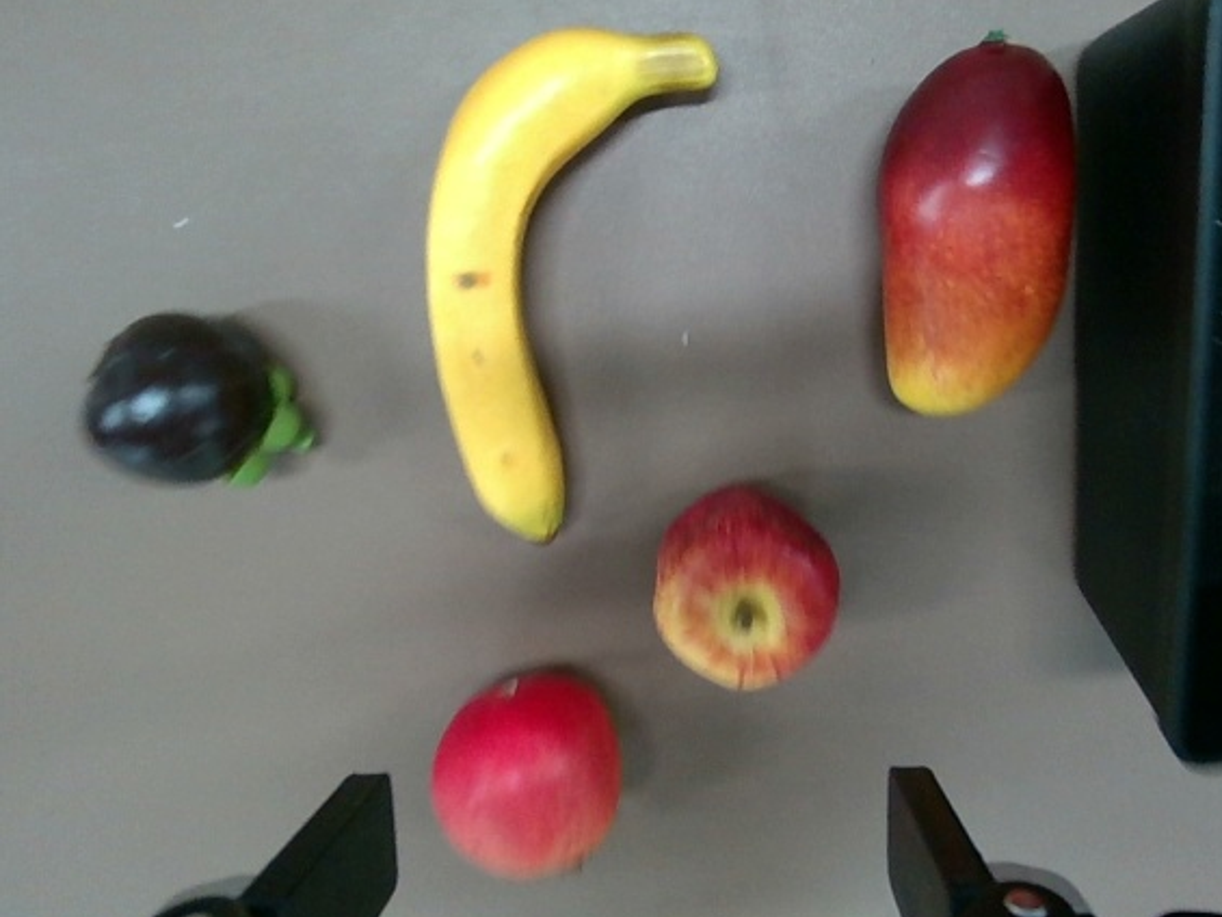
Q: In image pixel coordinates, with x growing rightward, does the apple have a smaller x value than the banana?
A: no
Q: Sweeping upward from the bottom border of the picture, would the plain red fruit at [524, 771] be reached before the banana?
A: yes
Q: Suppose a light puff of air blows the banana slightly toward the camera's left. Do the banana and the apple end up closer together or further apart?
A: further apart
